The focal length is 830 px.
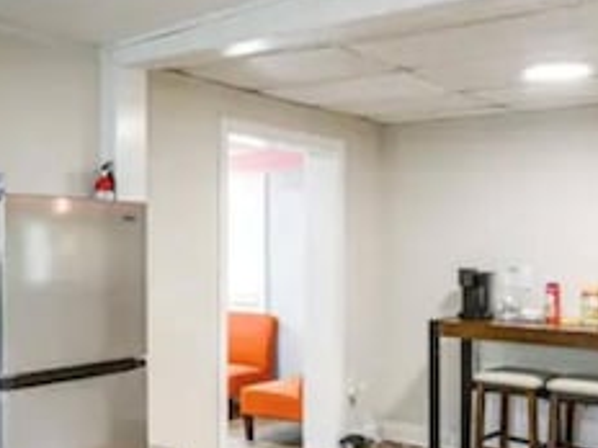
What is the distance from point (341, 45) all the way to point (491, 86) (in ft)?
4.38

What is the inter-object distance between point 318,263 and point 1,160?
263cm

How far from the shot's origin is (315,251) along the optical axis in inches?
222

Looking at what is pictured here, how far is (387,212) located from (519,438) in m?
1.76

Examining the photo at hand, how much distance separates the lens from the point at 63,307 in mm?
2713

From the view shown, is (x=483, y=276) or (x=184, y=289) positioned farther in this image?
(x=483, y=276)

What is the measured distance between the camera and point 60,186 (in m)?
3.70

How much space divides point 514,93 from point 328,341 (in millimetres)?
1980

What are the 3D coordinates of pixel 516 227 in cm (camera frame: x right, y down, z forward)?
(139, 3, 548)

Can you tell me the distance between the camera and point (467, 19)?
3188 mm

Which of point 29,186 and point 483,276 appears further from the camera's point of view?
point 483,276

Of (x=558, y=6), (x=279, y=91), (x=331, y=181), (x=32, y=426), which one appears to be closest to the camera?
(x=32, y=426)

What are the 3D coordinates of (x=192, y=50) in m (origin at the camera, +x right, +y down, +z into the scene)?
(-0.46, -0.74, 3.51)

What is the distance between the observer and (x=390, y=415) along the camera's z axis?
593 cm

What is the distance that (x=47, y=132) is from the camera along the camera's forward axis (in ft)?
11.9

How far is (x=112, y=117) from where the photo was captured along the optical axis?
12.5ft

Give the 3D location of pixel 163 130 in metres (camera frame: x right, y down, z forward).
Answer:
(-0.70, -0.48, 4.21)

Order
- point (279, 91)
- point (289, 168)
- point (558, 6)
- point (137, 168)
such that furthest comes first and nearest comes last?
point (289, 168)
point (279, 91)
point (137, 168)
point (558, 6)

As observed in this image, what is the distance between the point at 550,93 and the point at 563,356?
163 cm

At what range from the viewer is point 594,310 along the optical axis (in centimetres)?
509

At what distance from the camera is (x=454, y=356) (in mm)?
5672

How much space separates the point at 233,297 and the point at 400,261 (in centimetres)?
189

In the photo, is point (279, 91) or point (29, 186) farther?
point (279, 91)
